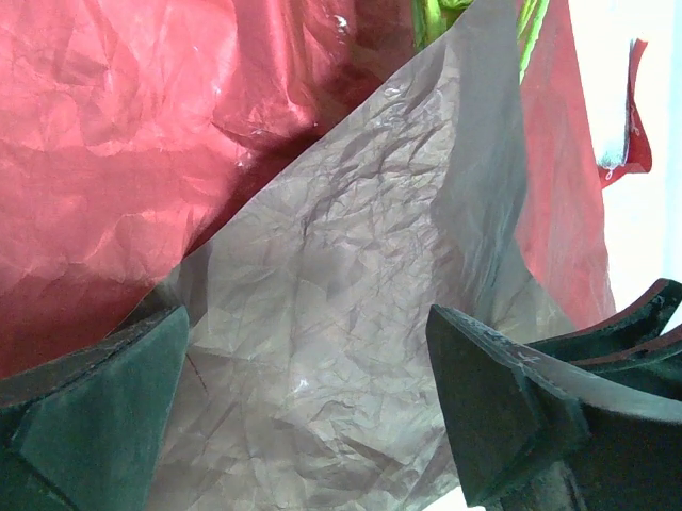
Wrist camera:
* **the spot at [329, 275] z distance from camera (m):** 0.18
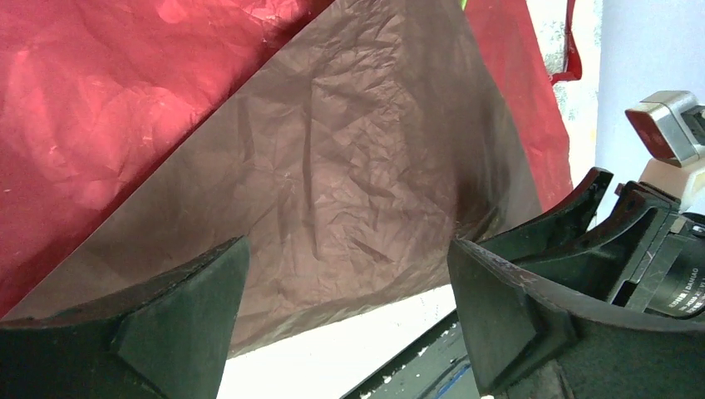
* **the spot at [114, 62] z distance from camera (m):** 0.14
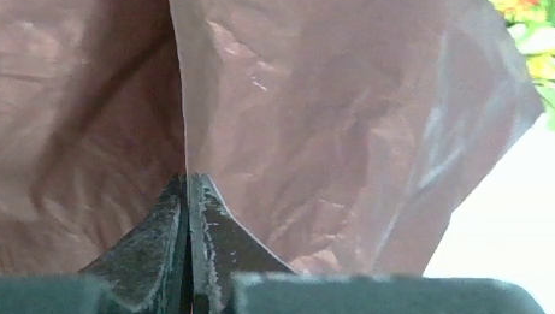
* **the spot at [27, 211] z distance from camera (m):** 0.17
